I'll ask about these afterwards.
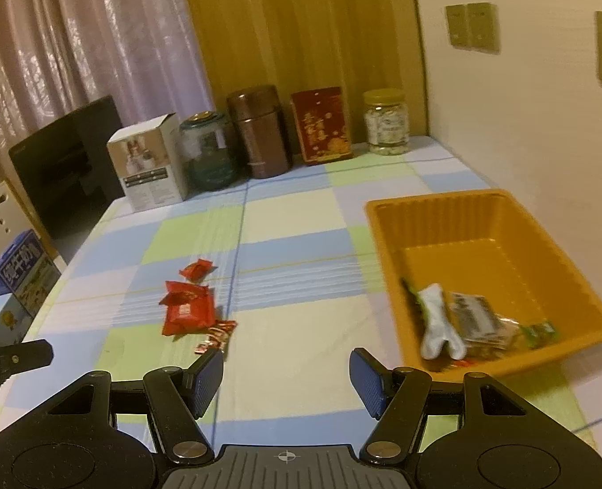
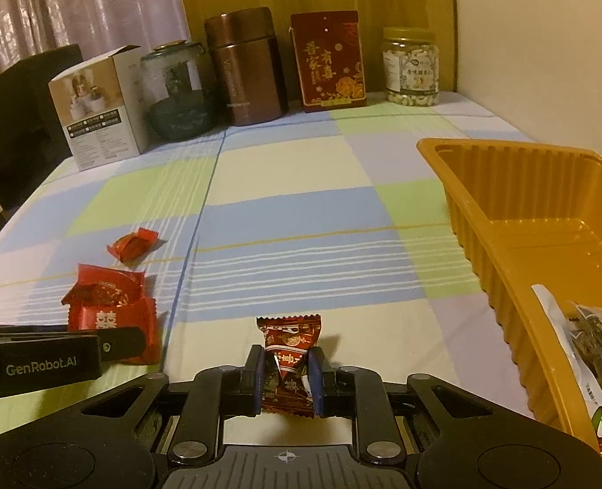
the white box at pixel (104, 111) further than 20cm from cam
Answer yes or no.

Yes

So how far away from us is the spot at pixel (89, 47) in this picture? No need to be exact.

109cm

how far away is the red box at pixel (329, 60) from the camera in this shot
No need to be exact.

47cm

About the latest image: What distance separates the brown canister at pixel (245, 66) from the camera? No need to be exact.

46cm

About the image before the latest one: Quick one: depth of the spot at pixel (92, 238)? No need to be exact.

65cm

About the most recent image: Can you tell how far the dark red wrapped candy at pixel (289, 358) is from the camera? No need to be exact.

13cm

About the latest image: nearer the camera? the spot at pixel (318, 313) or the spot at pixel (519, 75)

The spot at pixel (318, 313)

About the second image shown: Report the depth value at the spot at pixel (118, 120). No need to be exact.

45cm

